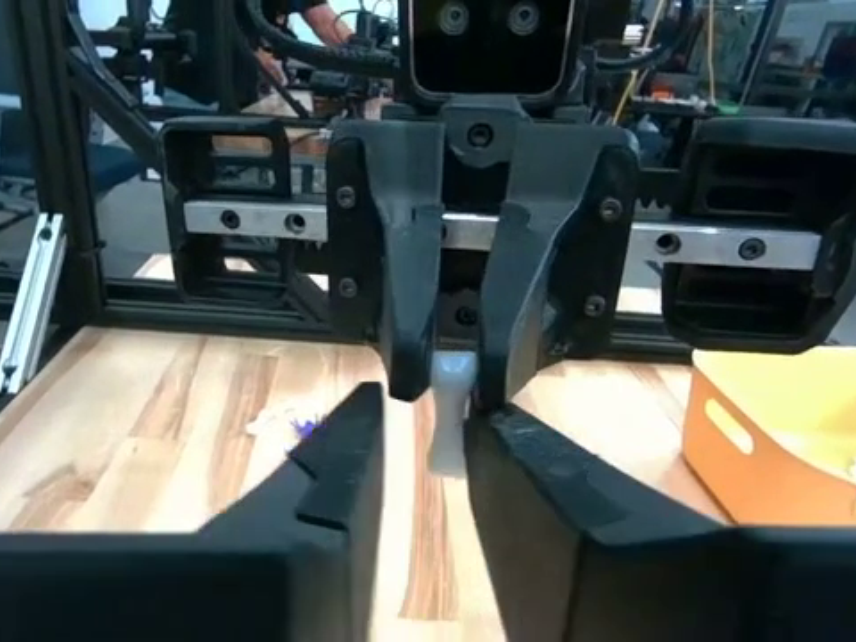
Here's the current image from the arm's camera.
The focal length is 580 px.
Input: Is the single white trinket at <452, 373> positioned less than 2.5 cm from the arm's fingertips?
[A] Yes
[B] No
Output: A
